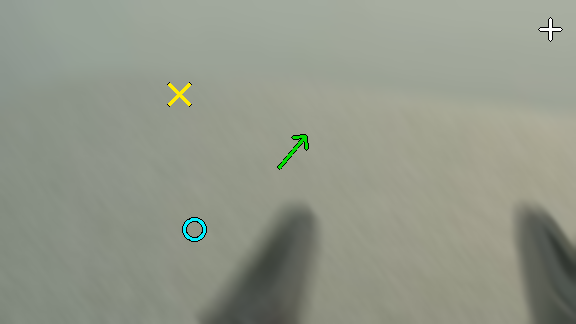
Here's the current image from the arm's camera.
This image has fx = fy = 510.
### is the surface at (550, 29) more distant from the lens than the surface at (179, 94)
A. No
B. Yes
B.

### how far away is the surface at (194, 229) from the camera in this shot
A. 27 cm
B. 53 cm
A.

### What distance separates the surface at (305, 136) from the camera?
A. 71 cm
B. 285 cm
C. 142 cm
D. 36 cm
D.

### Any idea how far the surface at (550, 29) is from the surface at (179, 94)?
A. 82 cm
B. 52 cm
B.

